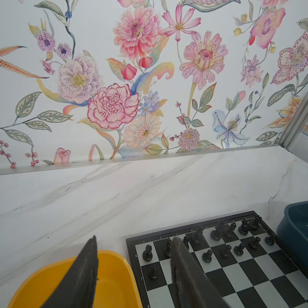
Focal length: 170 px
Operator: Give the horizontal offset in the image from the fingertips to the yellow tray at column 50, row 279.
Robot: 12.4cm to the left
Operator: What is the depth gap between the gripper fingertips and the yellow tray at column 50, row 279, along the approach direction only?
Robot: 8.9cm
